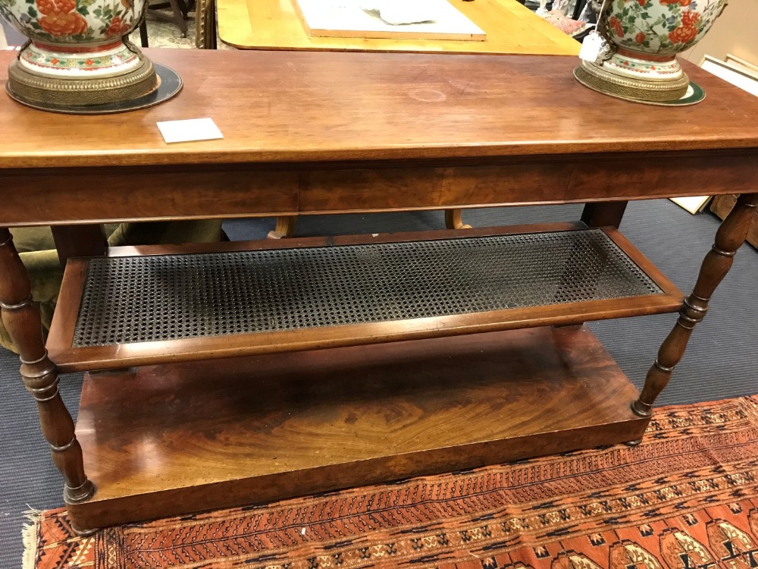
(1) In the real world which is larger: the white paper label at pixel (189,130) or the caned shelf at pixel (343,292)? Answer in a sentence.
Solution: bigger is the caned shelf
(2) What would the lower wooden shelf at pixel (342,417) measure tip to tip? Tell me briefly.
Solution: Roughly 1.15 m at its longest.
(3) distance from camera to the circular tray at pixel (123,106)? Tell me briefly.
Solution: About 1.33 m from the camera.
(4) Given the lower wooden shelf at pixel (342,417) and the white paper label at pixel (189,130), return the one closer to the camera. Answer in a sentence.
Solution: It's the white paper label.
(5) What's the camera's distance to the caned shelf at pixel (343,292)? Tell me briefly.
Solution: Roughly 1.69 m from the viewpoint.
(6) From end to end, how long is the circular tray at pixel (123,106)? Answer in a sentence.
Solution: It measures roughly 0.26 m.
(7) Can you estimate how far the caned shelf at pixel (343,292) is from the circular tray at pixel (123,106)? Tell me briefly.
Solution: About 0.56 m, straight-line.
